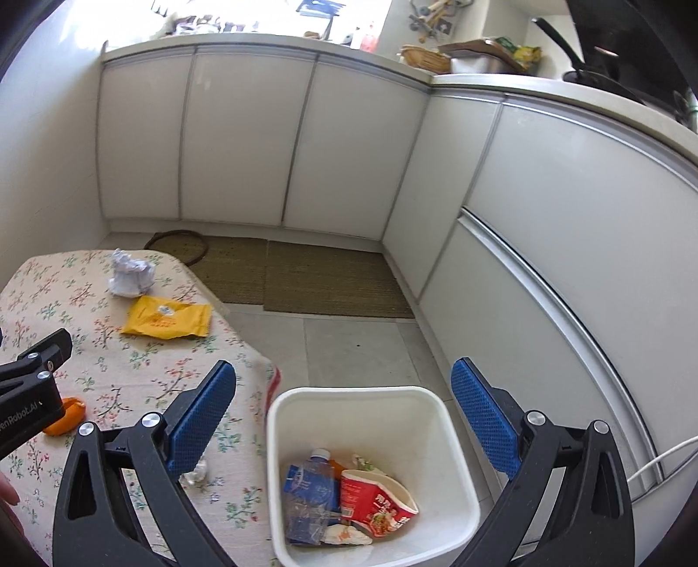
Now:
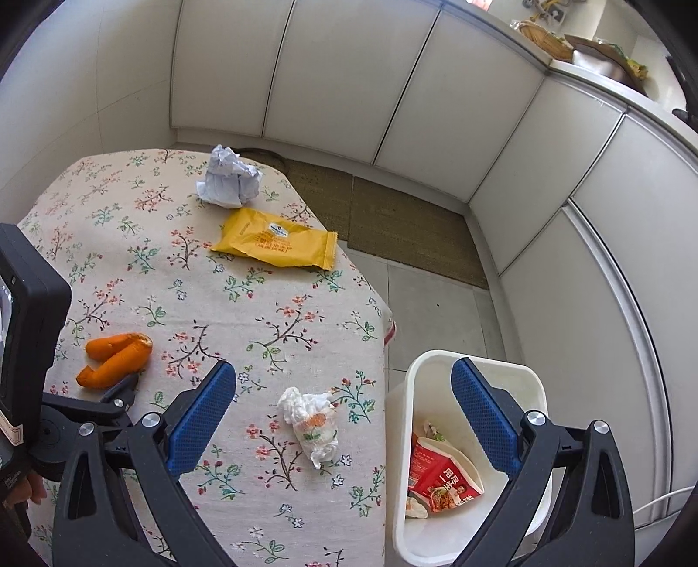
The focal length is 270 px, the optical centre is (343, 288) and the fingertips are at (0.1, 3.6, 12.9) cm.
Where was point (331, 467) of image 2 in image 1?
[208, 487]
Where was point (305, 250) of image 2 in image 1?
[185, 323]
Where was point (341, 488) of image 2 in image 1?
[217, 503]
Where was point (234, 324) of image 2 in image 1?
[137, 385]
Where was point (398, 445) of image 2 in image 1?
[267, 471]
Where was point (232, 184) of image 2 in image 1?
[132, 277]
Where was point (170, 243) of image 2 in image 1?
[94, 330]
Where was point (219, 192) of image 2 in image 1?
[123, 286]
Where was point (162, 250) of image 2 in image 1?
[89, 336]
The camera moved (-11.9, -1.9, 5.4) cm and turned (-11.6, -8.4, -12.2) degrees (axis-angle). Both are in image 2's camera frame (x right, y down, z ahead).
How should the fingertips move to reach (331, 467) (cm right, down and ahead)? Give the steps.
Same point in image 1: (208, 487)
Lens distortion: too large to triangulate
Depth by eye ~ 17.1 cm
Right of the camera ~ -0.9 cm
Down from the camera ~ 13.6 cm
From the fingertips = (right, down, depth) - fingertips = (-0.9, 13.6, 17.1) - (0.1, 3.6, 12.9) = (-1.0, 10.0, 4.2) cm
Is that point where the fingertips would close? no
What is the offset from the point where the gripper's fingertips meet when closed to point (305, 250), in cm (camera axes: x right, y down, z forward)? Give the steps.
Same point in image 1: (185, 323)
Lens distortion: too large to triangulate
Depth by eye ~ 28.3 cm
Right of the camera ~ -4.1 cm
Down from the camera ~ -4.1 cm
From the fingertips = (right, down, depth) - fingertips = (-4.1, -4.1, 28.3) - (0.1, 3.6, 12.9) = (-4.2, -7.7, 15.4) cm
Is that point where the fingertips would close? no
